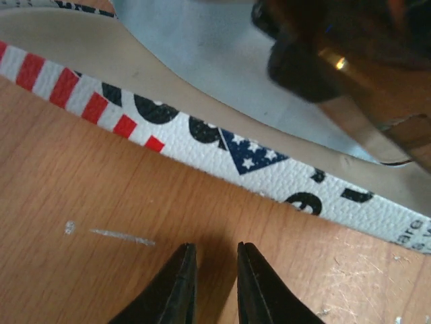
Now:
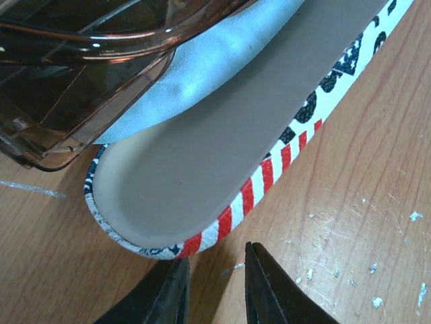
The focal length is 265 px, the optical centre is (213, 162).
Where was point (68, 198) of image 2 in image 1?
[157, 246]
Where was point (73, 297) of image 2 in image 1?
out of view
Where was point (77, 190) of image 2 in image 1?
[164, 237]
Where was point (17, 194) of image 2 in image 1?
[110, 242]
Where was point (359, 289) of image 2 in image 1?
out of view
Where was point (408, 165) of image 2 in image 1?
out of view
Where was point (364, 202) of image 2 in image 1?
out of view
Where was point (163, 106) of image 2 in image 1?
hidden
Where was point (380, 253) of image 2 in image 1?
out of view
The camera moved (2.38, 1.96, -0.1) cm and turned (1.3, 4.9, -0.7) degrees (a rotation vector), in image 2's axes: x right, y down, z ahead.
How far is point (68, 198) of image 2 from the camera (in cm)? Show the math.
Same point in image 1: (157, 246)
Lens distortion: small
With the camera's turn undone = (157, 246) rotated by (-1.3, -4.9, 0.7) degrees = (131, 254)
Disparity in x = 131 - 68 = 63 px
Pixels from centre = 131 - 213 = -82 px
Depth = (focal length * move right - pixels from centre * move ahead) / disparity = (265 * 2.38 - (-82) * (-0.1)) / 63 = (630.7 - 8.2) / 63 = 622.5 / 63 = 9.9 cm
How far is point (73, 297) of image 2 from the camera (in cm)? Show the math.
Same point in image 1: out of view, so can't triangulate
Depth ≈ 9.0 cm
